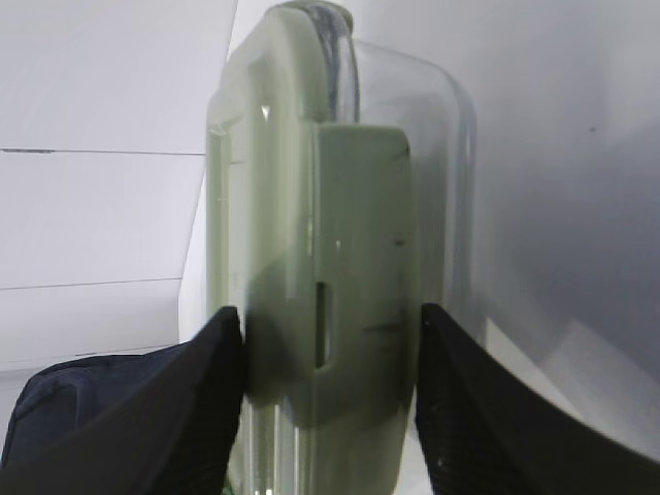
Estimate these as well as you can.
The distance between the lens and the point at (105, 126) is 54.2 cm.
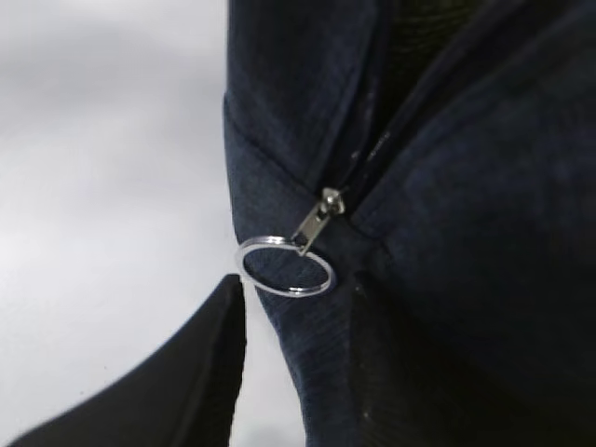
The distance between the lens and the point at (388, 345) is 8.3 cm.
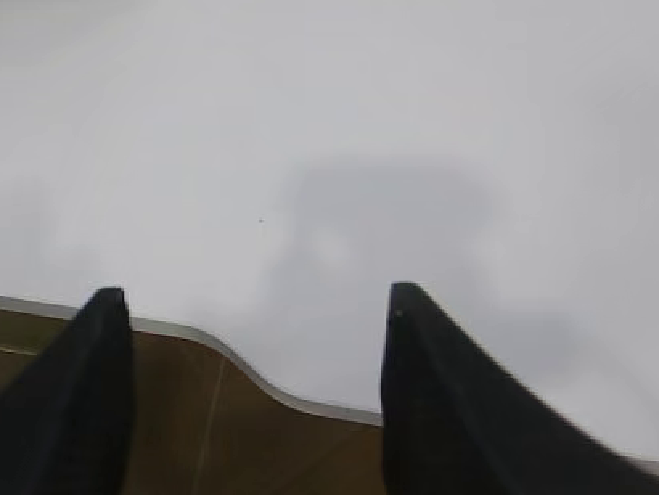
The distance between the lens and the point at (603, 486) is 7.5 cm.
